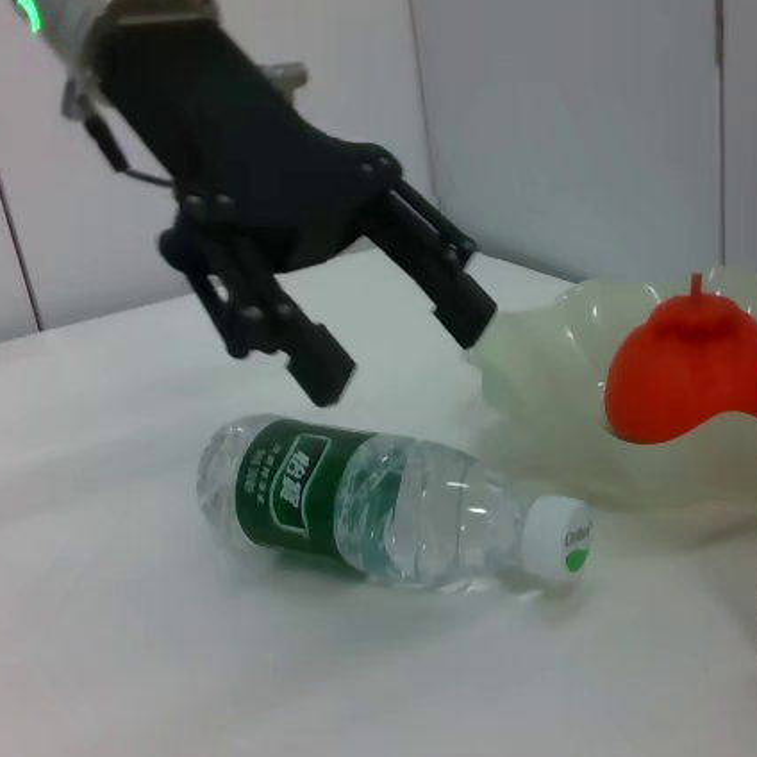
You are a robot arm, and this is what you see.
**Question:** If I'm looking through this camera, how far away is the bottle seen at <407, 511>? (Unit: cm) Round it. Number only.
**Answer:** 43

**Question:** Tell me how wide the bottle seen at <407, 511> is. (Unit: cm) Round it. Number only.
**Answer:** 6

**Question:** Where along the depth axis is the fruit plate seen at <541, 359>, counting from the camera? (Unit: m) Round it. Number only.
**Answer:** 0.60

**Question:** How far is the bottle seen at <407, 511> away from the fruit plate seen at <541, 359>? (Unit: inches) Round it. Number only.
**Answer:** 7

